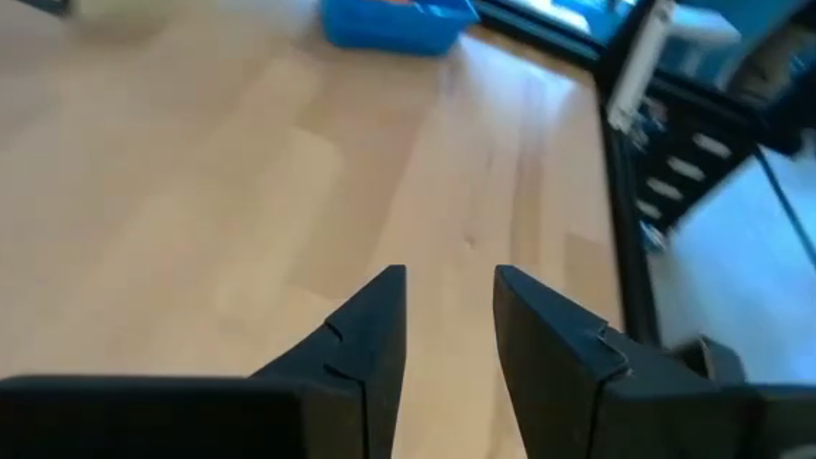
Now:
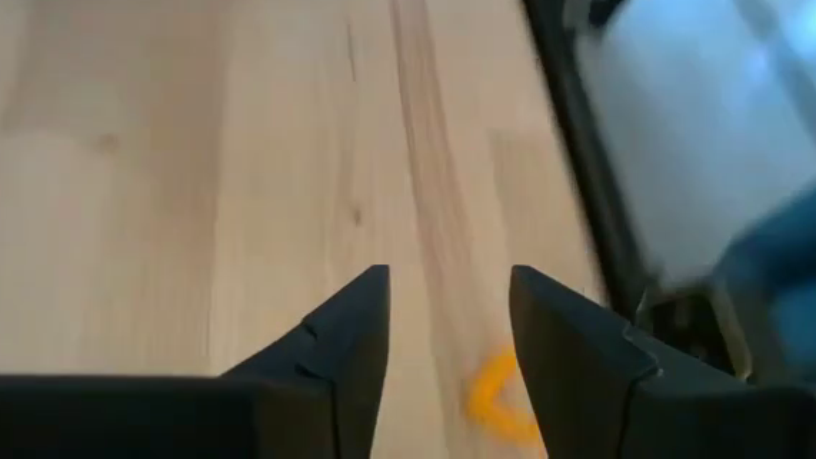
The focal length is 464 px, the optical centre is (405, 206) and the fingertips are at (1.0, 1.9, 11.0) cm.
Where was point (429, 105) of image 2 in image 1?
[531, 203]
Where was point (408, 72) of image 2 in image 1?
[521, 181]
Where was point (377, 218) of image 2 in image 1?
[485, 248]
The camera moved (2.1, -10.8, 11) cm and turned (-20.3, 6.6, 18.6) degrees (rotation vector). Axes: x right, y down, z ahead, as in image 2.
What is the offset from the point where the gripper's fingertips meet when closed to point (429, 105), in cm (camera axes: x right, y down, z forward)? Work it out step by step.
Same point in image 1: (531, 203)
Lens distortion: small
Without the rotation = (531, 203) rotated by (20.3, -6.6, -18.6) degrees = (448, 1)
Parallax in y = 1 - 105 = -104 px
Pixels from centre = 1 - 206 = -205 px
Depth = (focal length · move down - pixels from centre · move ahead) / parallax = (464 · (-10.8) - (-205) · 11) / (-104) = (-5011.2 - (-2255)) / (-104) = -2756.2 / (-104) = 26.5 cm
Right of the camera = (x - centre x) · depth / focal length = (429 - 405) · 26.5 / 464 = 1.4 cm
Down from the camera = (y - centre y) · depth / focal length = (105 - 206) · 26.5 / 464 = -5.8 cm
Offset = (right, down, depth) - fingertips = (1.4, -5.8, 26.5) - (1.0, 1.9, 11.0) = (0.4, -7.7, 15.5) cm
Would the fingertips close on that exact spot? no
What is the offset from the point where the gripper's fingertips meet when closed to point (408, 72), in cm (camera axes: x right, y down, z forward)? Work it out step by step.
Same point in image 1: (521, 181)
Lens distortion: small
Without the rotation = (521, 181) rotated by (20.3, -6.6, -18.6) degrees = (431, -21)
Parallax in y = -21 - 72 = -93 px
Pixels from centre = -21 - 206 = -227 px
Depth = (focal length · move down - pixels from centre · move ahead) / parallax = (464 · (-10.8) - (-227) · 11) / (-93) = (-5011.2 - (-2497)) / (-93) = -2514.2 / (-93) = 27.0 cm
Right of the camera = (x - centre x) · depth / focal length = (408 - 405) · 27.0 / 464 = 0.2 cm
Down from the camera = (y - centre y) · depth / focal length = (72 - 206) · 27.0 / 464 = -7.8 cm
Offset = (right, down, depth) - fingertips = (0.2, -7.8, 27.0) - (1.0, 1.9, 11.0) = (-0.8, -9.7, 16.0) cm
Would the fingertips close on that exact spot? no
